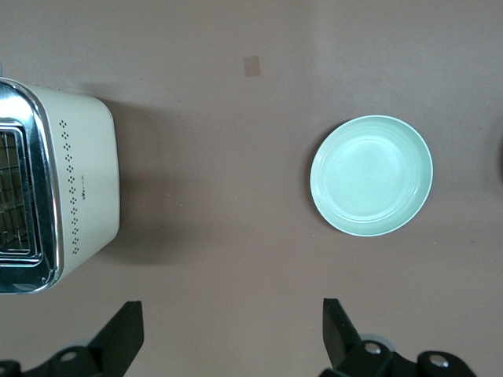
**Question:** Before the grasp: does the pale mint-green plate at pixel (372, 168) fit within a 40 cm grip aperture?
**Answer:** Yes

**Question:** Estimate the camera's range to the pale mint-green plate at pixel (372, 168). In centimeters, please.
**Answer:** 50.4

